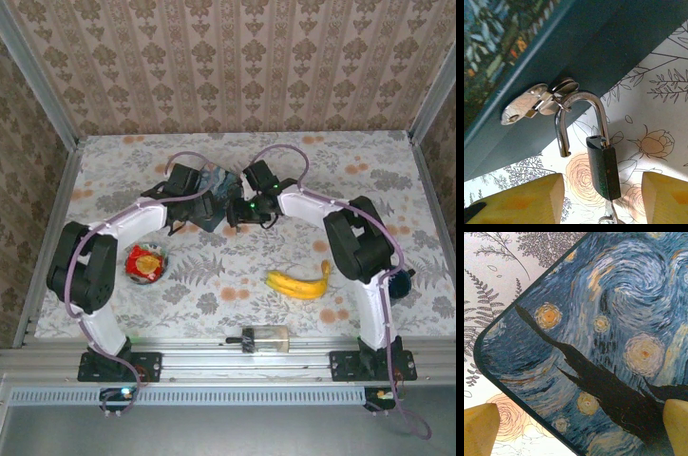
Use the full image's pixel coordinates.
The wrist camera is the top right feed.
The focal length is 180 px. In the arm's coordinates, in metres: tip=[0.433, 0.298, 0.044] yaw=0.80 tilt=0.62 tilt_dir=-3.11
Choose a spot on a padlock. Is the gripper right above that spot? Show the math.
Padlock: pixel (604, 170)
Going straight down, the gripper lands at: (603, 180)
Error right in the picture ≈ 0.001 m
Error up in the picture ≈ 0.006 m
Picture right, in the arm's axes = (cos(yaw), sin(yaw)) = (cos(0.80), sin(0.80)) = (0.697, 0.717)
Picture up, in the arm's axes = (-sin(yaw), cos(yaw)) = (-0.717, 0.697)
Move = error right × picture right + error up × picture up = 0.001 × (0.697, 0.717) + 0.006 × (-0.717, 0.697) = (-0.004, 0.005) m
New position = tip + move = (0.433, 0.298) + (-0.004, 0.005) = (0.429, 0.303) m
Distance to move = √((-0.004)² + 0.005²) = 0.006 m
Lined up (within 0.02 m)? 0.006 < 0.02, so yes
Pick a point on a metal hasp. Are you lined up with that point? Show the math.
Metal hasp: pixel (527, 109)
Going straight down, the gripper lands at: (603, 180)
Error right in the picture ≈ -0.011 m
Error up in the picture ≈ 0.038 m
Picture right, in the arm's axes = (cos(yaw), sin(yaw)) = (cos(0.80), sin(0.80)) = (0.697, 0.717)
Picture up, in the arm's axes = (-sin(yaw), cos(yaw)) = (-0.717, 0.697)
Move = error right × picture right + error up × picture up = -0.011 × (0.697, 0.717) + 0.038 × (-0.717, 0.697) = (-0.035, 0.019) m
New position = tip + move = (0.433, 0.298) + (-0.035, 0.019) = (0.398, 0.317) m
Distance to move = √((-0.035)² + 0.019²) = 0.040 m
Lined up (within 0.02 m)? 0.040 ≥ 0.02, so no
